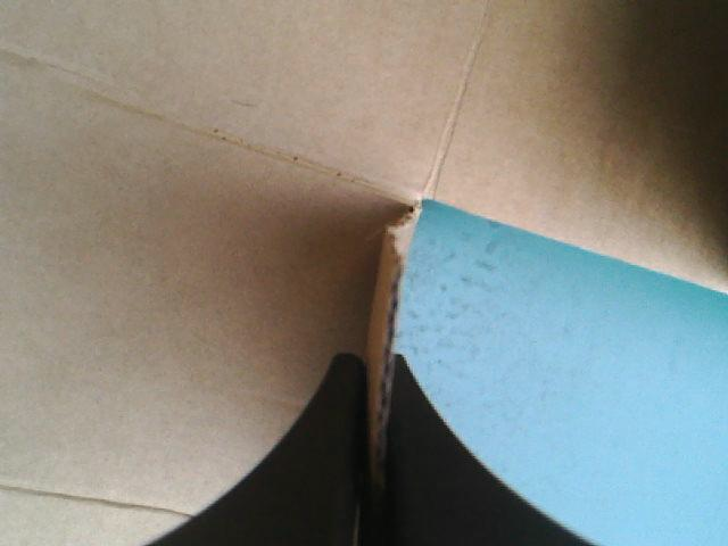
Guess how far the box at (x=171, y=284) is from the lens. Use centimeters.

around 18.9 cm

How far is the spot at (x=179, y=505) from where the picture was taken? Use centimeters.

around 20.4 cm

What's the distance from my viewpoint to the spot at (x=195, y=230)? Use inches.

around 7.3 in

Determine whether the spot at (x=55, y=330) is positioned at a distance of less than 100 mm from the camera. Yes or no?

no

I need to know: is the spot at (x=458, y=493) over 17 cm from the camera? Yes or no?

no

